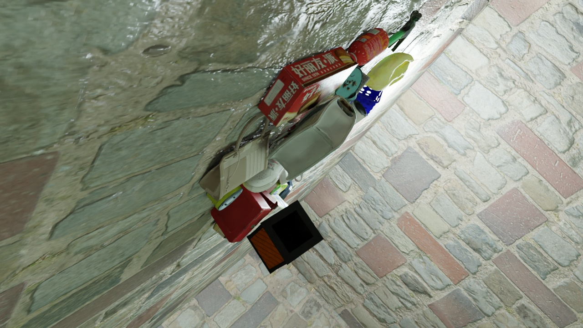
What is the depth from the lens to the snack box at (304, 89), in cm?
87.1
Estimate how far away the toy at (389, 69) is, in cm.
126.3
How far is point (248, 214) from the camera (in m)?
1.167
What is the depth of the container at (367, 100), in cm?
139.3
